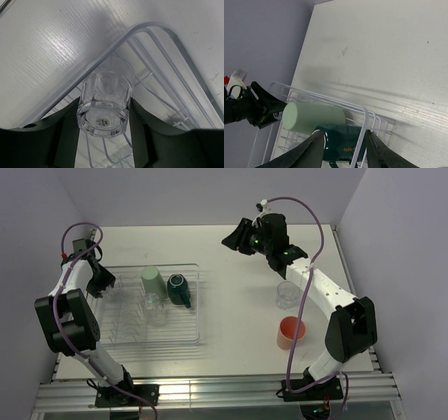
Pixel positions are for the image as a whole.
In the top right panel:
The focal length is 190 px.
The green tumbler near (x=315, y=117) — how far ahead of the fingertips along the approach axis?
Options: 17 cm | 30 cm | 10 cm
17 cm
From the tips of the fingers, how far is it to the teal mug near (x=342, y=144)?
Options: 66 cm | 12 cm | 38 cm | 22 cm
22 cm
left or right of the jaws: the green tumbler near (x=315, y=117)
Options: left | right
left
